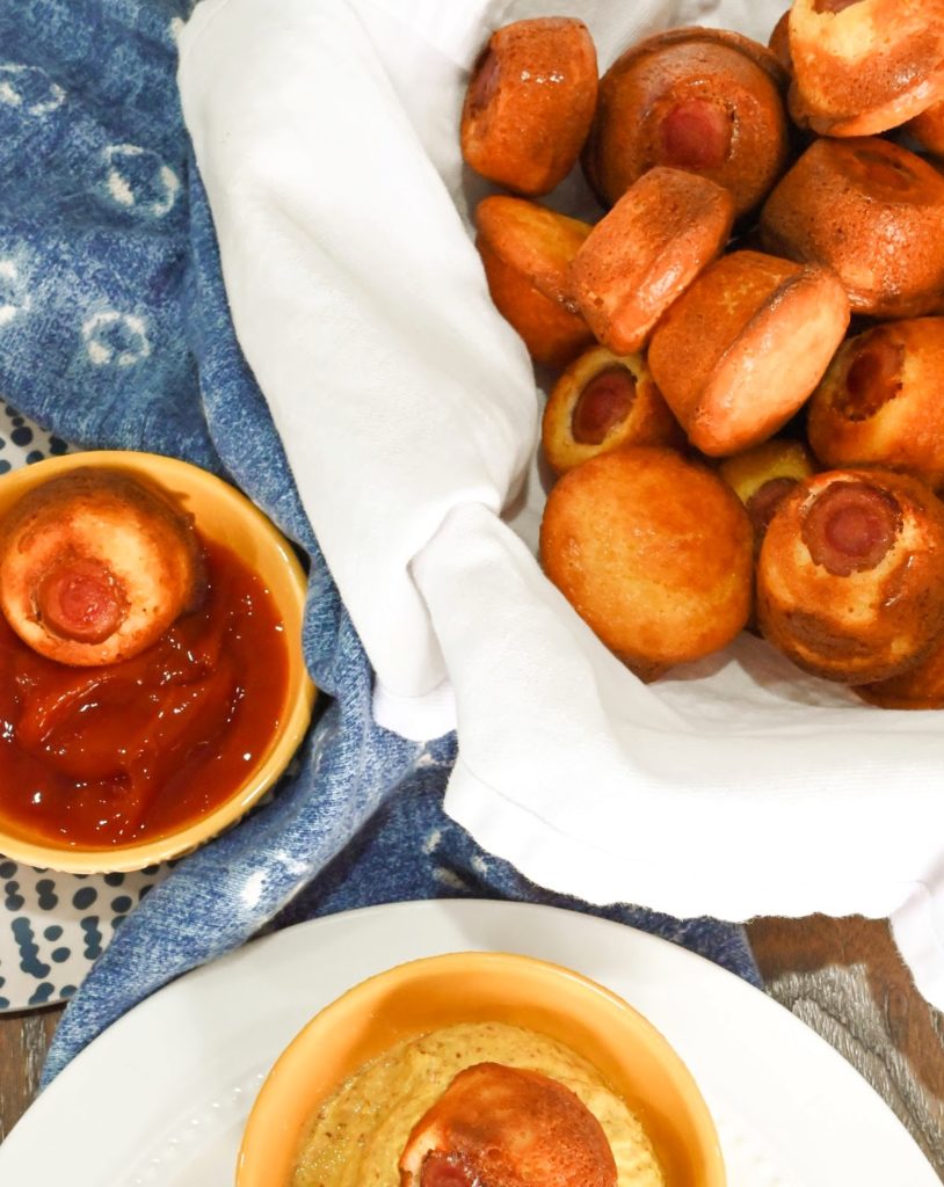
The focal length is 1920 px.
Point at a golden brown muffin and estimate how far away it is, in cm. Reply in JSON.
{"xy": [650, 554], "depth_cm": 40.9}
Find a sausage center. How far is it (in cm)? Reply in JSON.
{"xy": [850, 528], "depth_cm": 39.8}
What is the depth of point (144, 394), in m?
0.500
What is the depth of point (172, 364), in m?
0.507
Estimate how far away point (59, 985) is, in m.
0.487
